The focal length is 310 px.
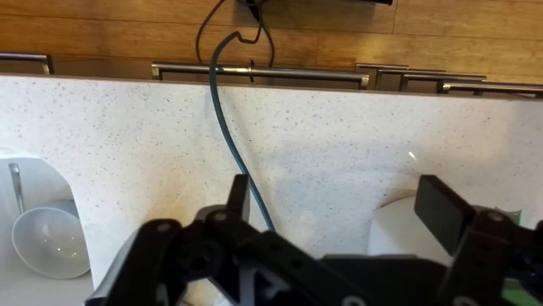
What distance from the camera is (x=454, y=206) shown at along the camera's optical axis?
127 millimetres

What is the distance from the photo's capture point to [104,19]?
1.172 meters

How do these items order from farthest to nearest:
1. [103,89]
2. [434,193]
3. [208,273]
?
1. [103,89]
2. [434,193]
3. [208,273]

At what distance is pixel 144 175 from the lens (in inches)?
17.85

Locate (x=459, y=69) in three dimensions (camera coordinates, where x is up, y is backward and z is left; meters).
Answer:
(0.346, -1.275, -0.760)

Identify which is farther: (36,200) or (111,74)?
(111,74)

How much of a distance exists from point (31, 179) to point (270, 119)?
0.611 m

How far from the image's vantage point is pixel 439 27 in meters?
1.223

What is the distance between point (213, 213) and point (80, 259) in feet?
2.501

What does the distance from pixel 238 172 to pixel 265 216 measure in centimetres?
7.7

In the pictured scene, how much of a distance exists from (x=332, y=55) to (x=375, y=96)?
897 mm

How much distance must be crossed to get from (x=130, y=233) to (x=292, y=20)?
100.8 cm

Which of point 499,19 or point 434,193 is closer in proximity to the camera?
point 434,193

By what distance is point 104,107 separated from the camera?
417 millimetres

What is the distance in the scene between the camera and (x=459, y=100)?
41.9cm

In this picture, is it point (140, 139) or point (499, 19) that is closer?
point (140, 139)

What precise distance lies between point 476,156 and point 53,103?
58.6cm

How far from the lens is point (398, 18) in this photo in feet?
3.967

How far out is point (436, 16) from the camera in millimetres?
1209

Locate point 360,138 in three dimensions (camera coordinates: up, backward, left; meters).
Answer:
(0.021, -0.435, -0.122)

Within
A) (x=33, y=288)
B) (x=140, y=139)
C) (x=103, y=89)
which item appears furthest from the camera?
(x=33, y=288)

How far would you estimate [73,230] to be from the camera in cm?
70.8

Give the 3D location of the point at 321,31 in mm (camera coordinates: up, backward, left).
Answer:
(479, -1220, -189)
